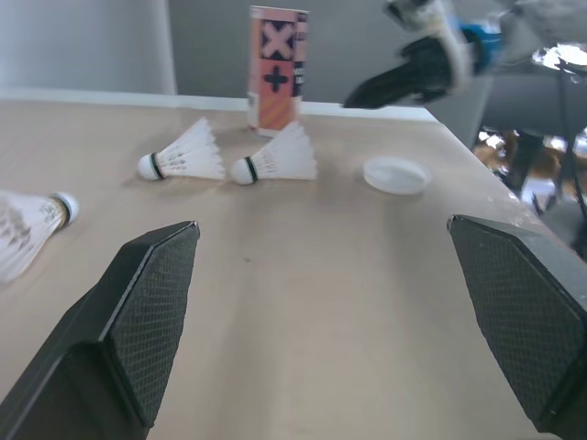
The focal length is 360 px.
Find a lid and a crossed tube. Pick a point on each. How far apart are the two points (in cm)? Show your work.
Lid: pixel (396, 175), depth ≈ 38.0 cm
Crossed tube: pixel (277, 69), depth ≈ 42.7 cm
Offset across the image ≈ 18.4 cm
Depth offset = 42.7 - 38.0 = 4.7 cm
Straight-line distance = √(offset across the image² + depth offset²) = √(18.4² + 4.7²) = 19.0 cm
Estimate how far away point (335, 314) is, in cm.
21.6
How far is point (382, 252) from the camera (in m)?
0.272
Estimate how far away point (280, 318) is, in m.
0.212
